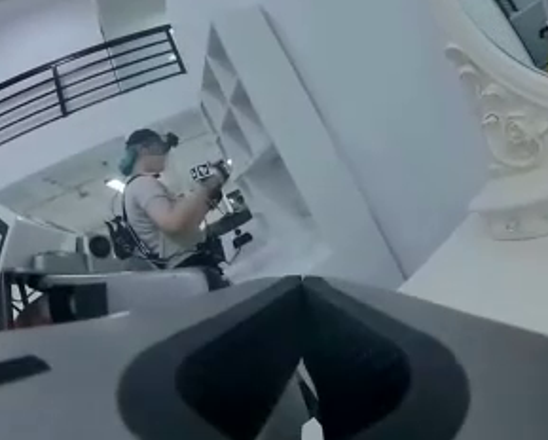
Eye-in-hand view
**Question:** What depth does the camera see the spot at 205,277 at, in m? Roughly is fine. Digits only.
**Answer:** 0.15

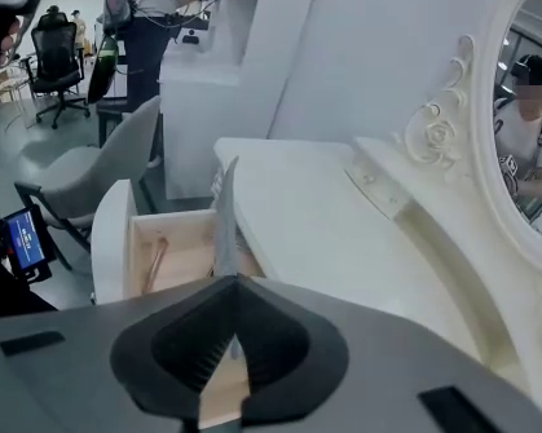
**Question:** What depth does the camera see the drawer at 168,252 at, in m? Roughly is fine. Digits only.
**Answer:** 0.35

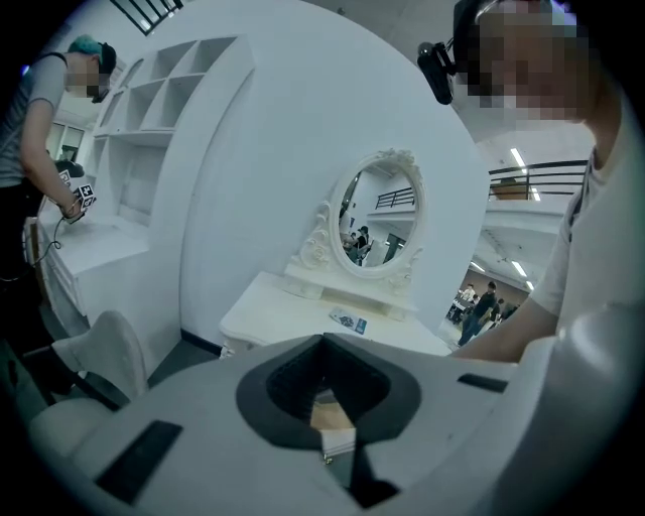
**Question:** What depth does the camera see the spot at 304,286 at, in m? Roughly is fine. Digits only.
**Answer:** 0.63

